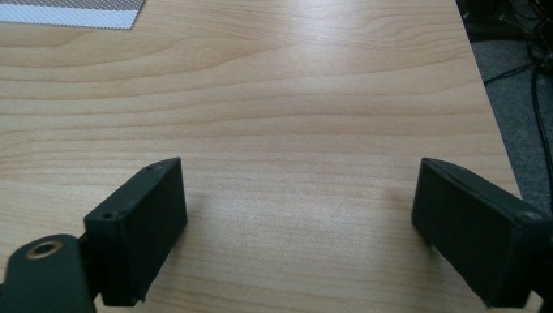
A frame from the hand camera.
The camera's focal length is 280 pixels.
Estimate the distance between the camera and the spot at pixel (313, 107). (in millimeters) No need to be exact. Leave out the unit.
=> 125
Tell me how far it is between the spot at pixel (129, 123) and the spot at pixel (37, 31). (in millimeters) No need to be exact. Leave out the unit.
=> 86
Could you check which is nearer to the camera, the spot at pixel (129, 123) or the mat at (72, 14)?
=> spot at pixel (129, 123)
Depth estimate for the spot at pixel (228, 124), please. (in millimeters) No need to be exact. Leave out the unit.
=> 120
